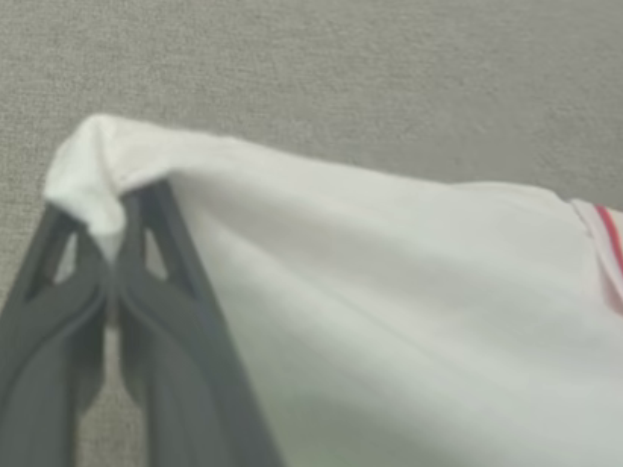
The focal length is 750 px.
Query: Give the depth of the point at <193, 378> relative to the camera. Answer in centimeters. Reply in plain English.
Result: The point at <193, 378> has a depth from the camera of 7.2 centimeters.
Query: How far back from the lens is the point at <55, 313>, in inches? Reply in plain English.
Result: The estimated depth of the point at <55, 313> from the camera is 2.9 inches.
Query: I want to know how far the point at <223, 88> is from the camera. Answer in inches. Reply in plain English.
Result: The point at <223, 88> has a depth from the camera of 11.1 inches.
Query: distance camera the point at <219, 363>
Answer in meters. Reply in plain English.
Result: In camera coordinates, the point at <219, 363> has a depth of 0.074 meters.
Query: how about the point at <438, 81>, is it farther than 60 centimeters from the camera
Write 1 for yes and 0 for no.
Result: 0
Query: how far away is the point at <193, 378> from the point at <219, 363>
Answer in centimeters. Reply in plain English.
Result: The distance from the point at <219, 363> to the point at <193, 378> is 0.3 centimeters.
